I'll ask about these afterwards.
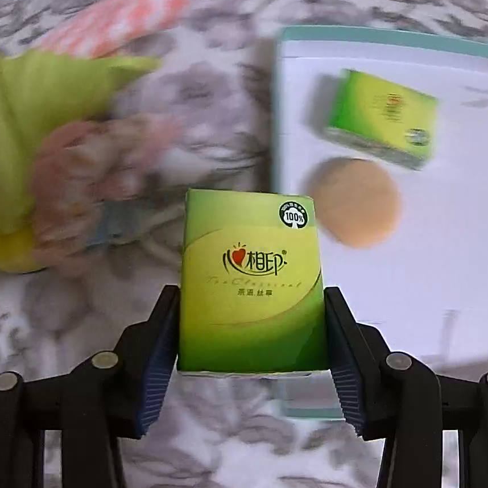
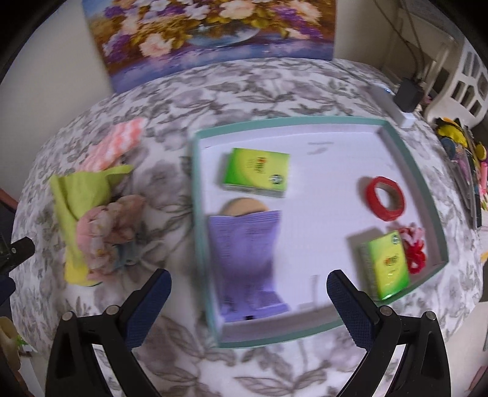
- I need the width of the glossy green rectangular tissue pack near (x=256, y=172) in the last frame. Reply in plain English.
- The glossy green rectangular tissue pack near (x=256, y=172) in the last frame: about 0.062 meters.
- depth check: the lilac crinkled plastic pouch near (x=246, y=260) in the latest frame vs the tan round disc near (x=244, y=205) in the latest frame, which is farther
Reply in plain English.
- It would be the tan round disc.
